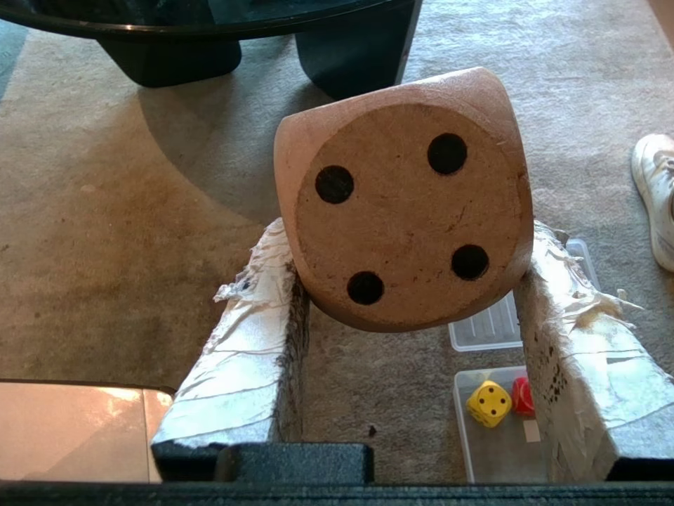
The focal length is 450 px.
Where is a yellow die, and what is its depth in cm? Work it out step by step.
Position in the image: (489, 403)
Edges: (476, 420), (502, 387)
Apparent size = sqrt((502 - 476)^2 + (420 - 387)^2) = 42 px
Actual size ≈ 6.3 cm
Depth = focal length * actual size / apparent size = 450 * 6.3 / 42 = 67.5 cm
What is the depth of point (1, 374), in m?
0.731
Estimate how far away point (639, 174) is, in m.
0.876
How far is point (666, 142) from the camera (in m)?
0.895
